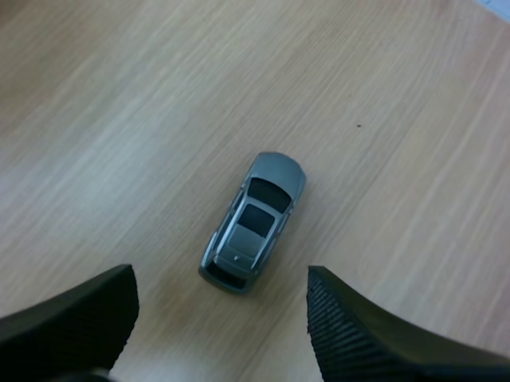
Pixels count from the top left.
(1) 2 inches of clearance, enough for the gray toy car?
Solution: Yep.
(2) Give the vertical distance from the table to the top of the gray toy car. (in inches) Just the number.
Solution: 0.9
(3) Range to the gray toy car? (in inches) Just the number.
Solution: 5.0
